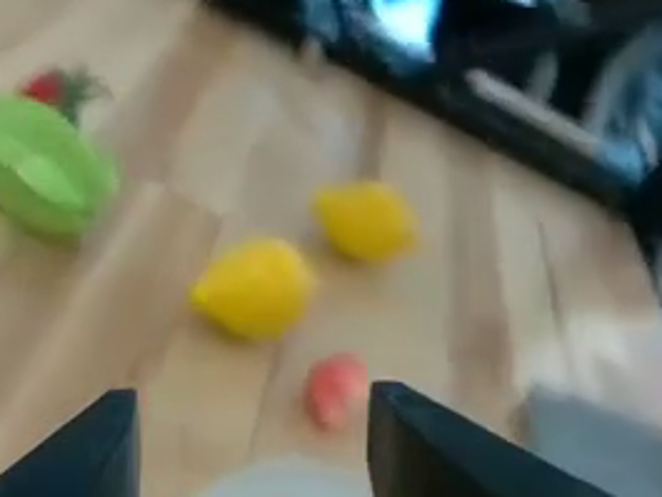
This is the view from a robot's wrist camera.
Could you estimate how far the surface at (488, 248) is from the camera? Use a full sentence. The distance between the lens and the surface at (488, 248) is 568 millimeters.
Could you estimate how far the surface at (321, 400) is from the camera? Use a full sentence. The camera sees the surface at (321, 400) at a depth of 338 millimeters.
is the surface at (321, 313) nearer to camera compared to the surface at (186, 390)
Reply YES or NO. NO
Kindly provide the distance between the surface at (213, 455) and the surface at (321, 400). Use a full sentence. The real-world distance between the surface at (213, 455) and the surface at (321, 400) is approximately 58 millimeters.
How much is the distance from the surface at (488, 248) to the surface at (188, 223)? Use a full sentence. Between the surface at (488, 248) and the surface at (188, 223), the distance is 237 millimeters.
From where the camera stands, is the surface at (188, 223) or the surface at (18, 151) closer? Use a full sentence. Of the surface at (188, 223) and the surface at (18, 151), the shallower in depth is the surface at (18, 151).
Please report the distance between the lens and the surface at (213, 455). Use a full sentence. The estimated depth of the surface at (213, 455) from the camera is 297 millimeters.
